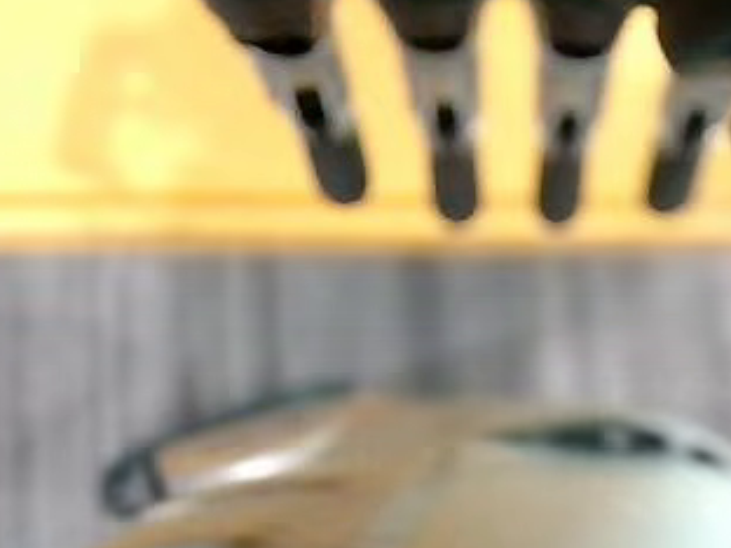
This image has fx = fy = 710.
What distance is pixel x=193, y=357 from the camera at? No need to be exact.
0.53 m
Tell me the distance from the viewpoint to pixel x=308, y=382. No need to be exact.
0.53 m
Which is closer to the camera if you compare pixel x=706, y=354 and pixel x=600, y=36?
pixel x=600, y=36
Need depth of pixel x=692, y=336 from the camera. No need to be exact.
0.55 m
